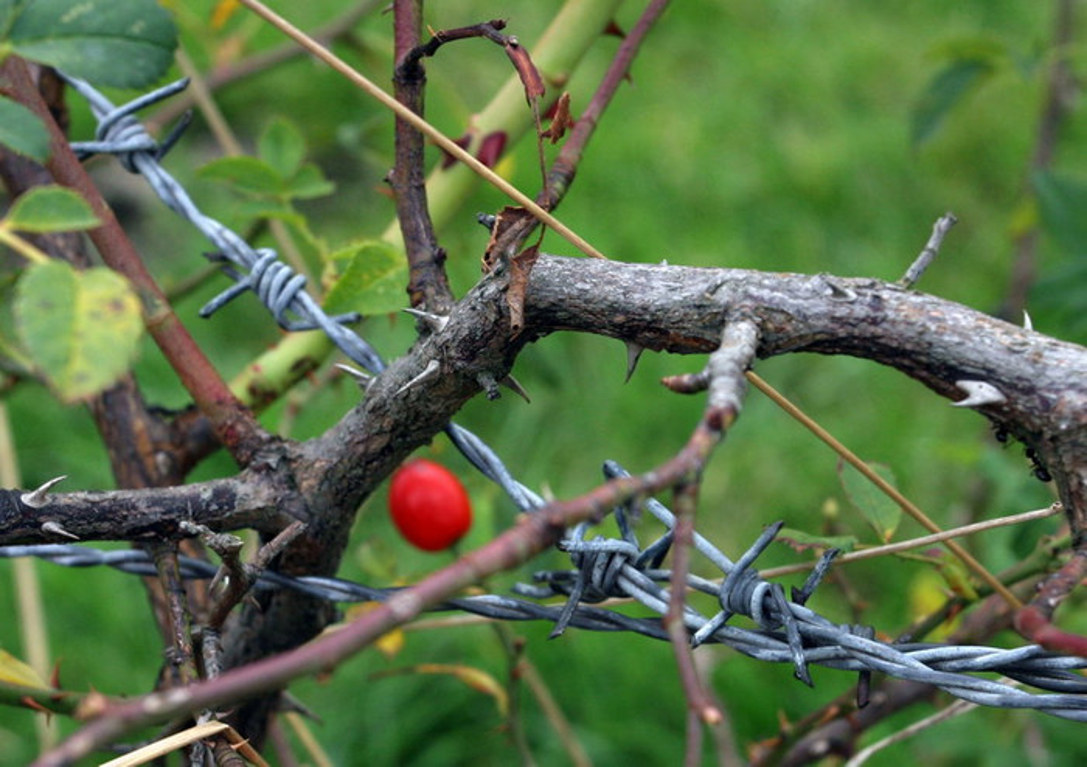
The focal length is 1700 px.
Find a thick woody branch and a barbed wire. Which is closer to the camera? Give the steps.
Thick woody branch: pixel (842, 331), depth: about 24.8 cm
Barbed wire: pixel (598, 551), depth: about 28.0 cm
Compare the depths: 24.8 < 28.0
Closer: thick woody branch
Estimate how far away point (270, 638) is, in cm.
31.2
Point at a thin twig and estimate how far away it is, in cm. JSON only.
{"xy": [921, 541], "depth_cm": 28.1}
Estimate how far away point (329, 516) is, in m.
0.293
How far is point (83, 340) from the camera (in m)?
0.209
